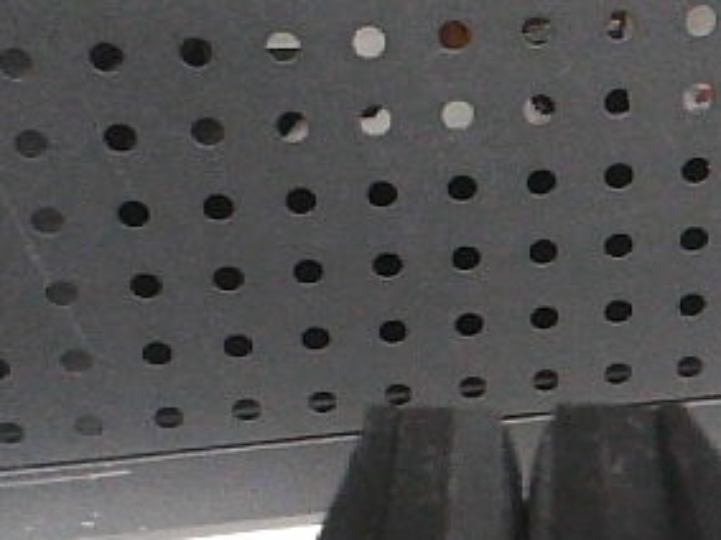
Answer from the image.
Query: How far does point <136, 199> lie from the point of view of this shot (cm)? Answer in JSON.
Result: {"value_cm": 24.7}
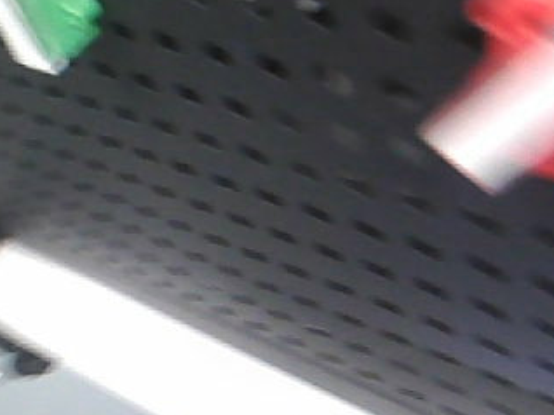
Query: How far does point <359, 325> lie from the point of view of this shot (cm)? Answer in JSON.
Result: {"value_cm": 26.1}
